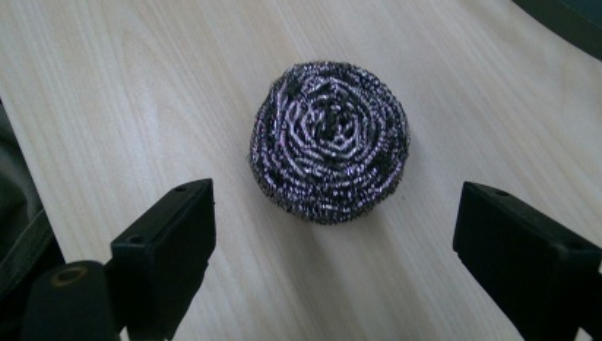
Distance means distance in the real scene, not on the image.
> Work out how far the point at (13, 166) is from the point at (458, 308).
The direct distance between the point at (13, 166) and the point at (458, 308) works out to 315 millimetres.
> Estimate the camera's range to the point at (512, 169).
The point at (512, 169) has a depth from the camera of 142 millimetres.
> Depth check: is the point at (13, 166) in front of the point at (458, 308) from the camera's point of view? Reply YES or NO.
NO.
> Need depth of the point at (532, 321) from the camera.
The camera is separated from the point at (532, 321) by 67 millimetres.
